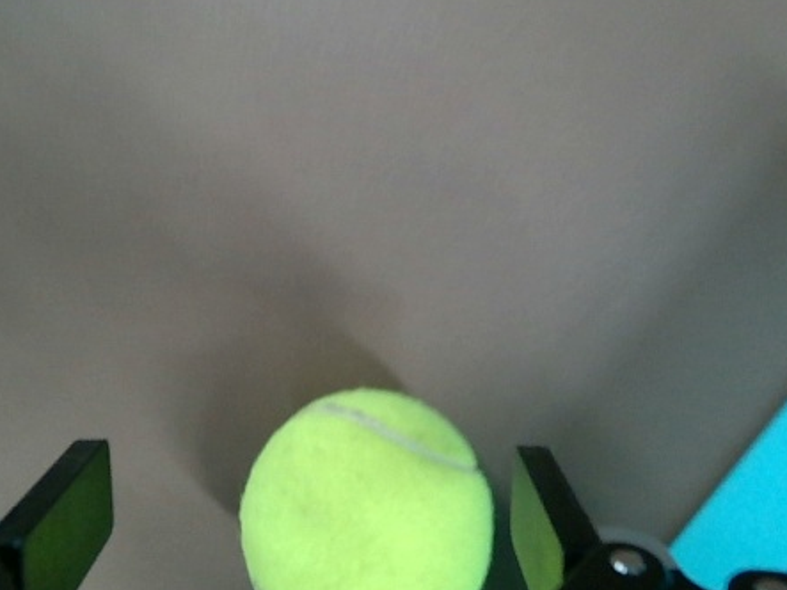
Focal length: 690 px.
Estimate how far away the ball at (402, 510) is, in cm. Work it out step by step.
Actual size ≈ 6.0 cm
Edges: (240, 510), (492, 510)
Size in pixels = 492 - 240 = 252 px
Distance = focal length · actual size / size in pixels = 690 · 6.0 / 252 = 16.4 cm
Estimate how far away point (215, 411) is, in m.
0.214
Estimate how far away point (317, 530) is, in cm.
15.3
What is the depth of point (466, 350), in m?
0.215
